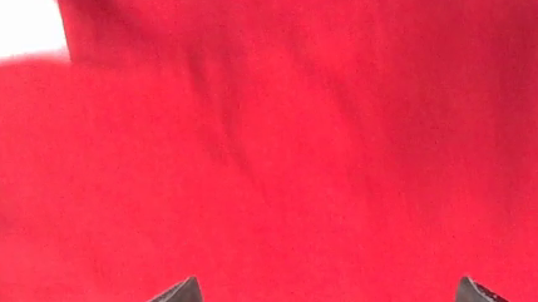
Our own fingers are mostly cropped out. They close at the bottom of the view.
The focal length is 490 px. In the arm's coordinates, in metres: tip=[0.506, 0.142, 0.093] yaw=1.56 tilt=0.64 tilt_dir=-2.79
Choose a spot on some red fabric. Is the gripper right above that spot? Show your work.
Red fabric: pixel (316, 118)
Where the gripper would land: (371, 227)
Offset right in the picture ≈ -0.025 m
Offset up in the picture ≈ 0.047 m
Picture right, in the arm's axes = (cos(yaw), sin(yaw)) = (cos(1.56), sin(1.56)) = (0.011, 1.000)
Picture up, in the arm's axes = (-sin(yaw), cos(yaw)) = (-1.000, 0.011)
Move = offset right · picture right + offset up · picture up = -0.025 · (0.011, 1.000) + 0.047 · (-1.000, 0.011) = (-0.047, -0.024) m
Goal = tip + move = (0.506, 0.142) + (-0.047, -0.024) = (0.459, 0.118) m
Distance to move = √((-0.047)² + (-0.024)²) = 0.053 m
Lined up (within 0.02 m)? 0.053 ≥ 0.02, so no
